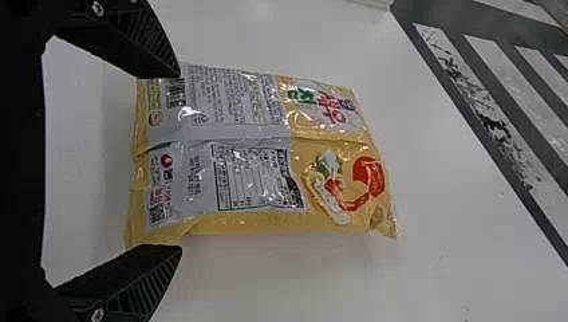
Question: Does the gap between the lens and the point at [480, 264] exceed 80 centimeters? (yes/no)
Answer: No.

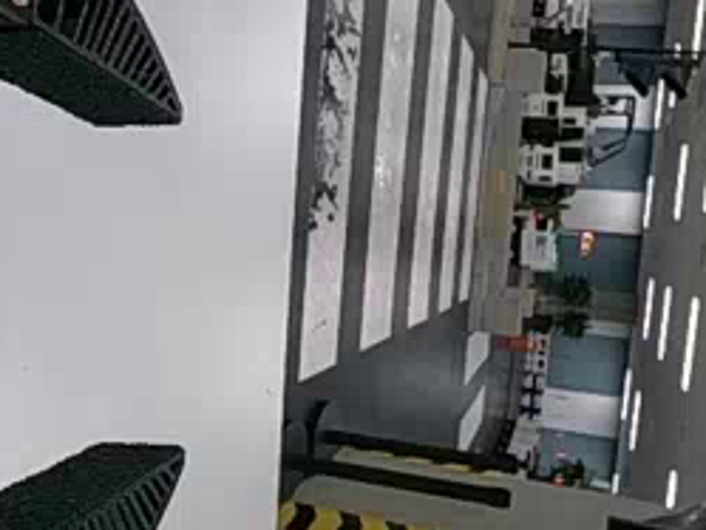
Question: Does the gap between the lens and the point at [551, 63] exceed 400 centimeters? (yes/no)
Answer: Yes.

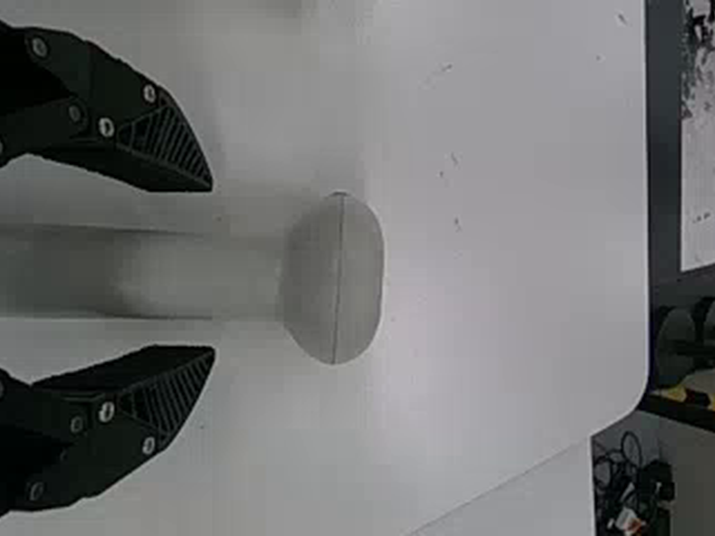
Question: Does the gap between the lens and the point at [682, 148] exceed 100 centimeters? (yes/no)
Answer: Yes.

